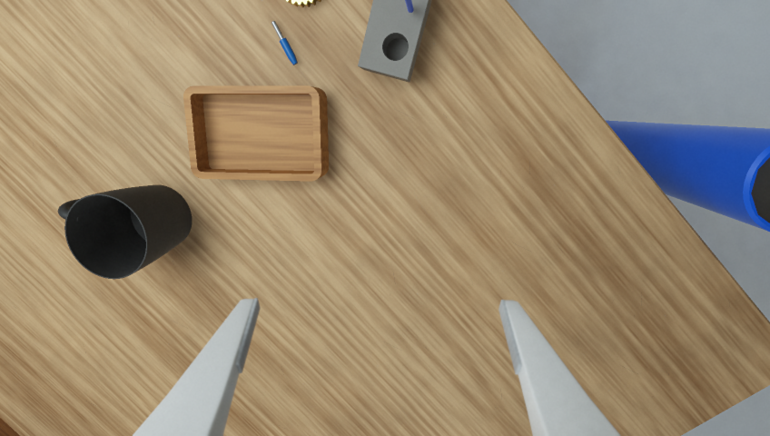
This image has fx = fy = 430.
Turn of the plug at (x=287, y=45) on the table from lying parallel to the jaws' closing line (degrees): 62°
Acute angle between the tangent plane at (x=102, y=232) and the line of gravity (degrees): 4°
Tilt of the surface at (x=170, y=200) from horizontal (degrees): 85°
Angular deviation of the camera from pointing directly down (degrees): 15°
